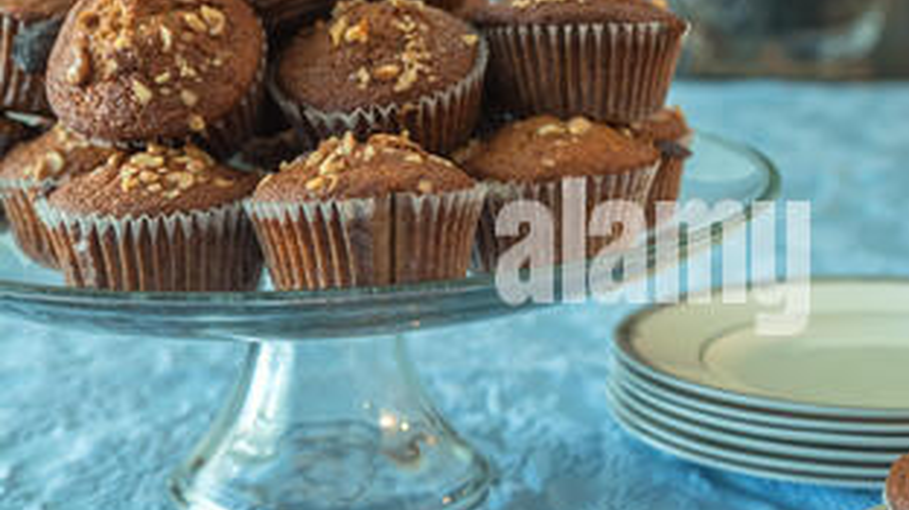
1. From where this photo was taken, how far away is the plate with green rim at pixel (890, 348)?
0.97 metres, roughly.
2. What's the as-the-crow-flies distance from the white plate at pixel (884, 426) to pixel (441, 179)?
Just about 0.17 metres.
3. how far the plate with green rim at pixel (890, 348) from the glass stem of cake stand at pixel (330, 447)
It's about 0.21 metres.
